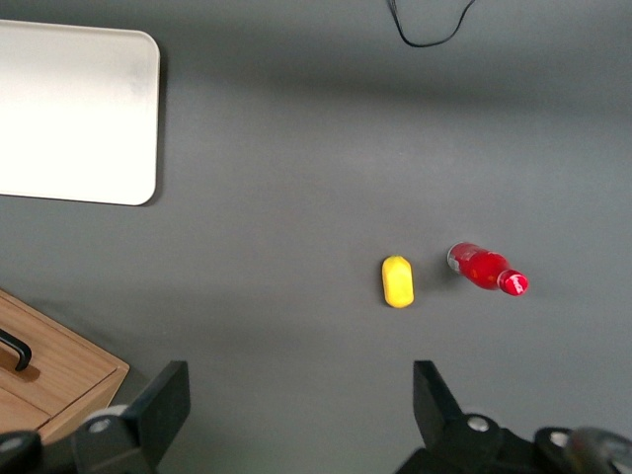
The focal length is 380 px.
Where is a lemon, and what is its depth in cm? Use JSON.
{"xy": [397, 281], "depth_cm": 56.6}
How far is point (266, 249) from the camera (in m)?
0.612
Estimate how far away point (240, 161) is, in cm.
59.7
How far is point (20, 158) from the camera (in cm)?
60.4
